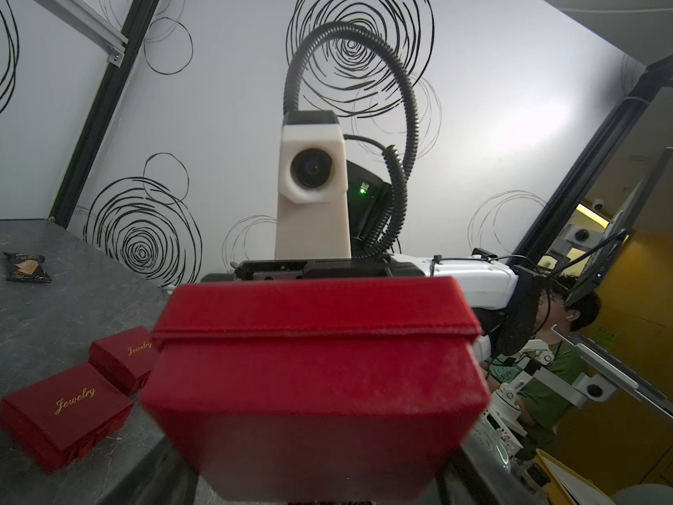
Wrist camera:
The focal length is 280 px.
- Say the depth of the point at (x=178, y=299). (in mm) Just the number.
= 78
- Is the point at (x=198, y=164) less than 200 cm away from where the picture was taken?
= Yes.
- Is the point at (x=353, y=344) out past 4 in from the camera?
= No.
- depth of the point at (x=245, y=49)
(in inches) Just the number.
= 24.8
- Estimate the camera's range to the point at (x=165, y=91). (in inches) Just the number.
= 25.2
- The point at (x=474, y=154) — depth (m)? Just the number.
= 0.670
